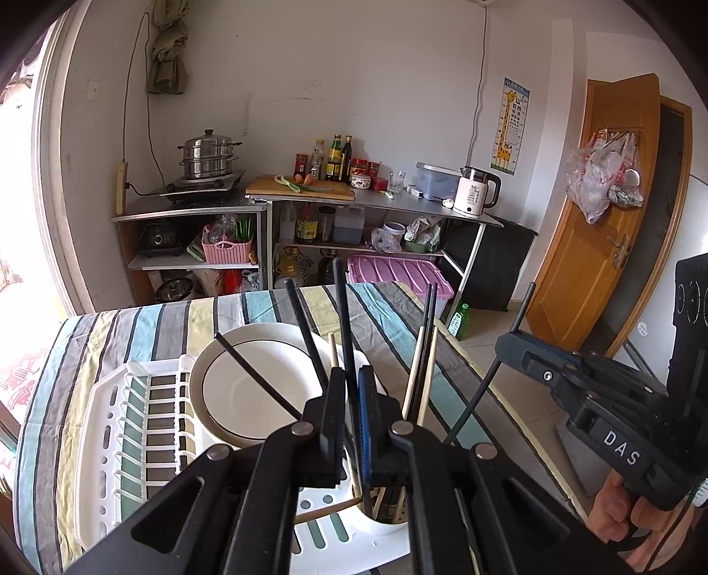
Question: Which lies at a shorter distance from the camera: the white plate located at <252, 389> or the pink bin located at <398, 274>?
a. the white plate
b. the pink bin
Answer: a

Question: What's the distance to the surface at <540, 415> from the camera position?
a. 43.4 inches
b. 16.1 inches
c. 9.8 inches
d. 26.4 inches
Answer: a

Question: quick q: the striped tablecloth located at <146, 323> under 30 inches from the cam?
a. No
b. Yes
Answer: b

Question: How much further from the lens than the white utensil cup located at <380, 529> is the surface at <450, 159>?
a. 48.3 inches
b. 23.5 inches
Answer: a

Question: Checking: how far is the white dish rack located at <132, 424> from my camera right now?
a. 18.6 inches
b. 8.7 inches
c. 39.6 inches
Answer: b

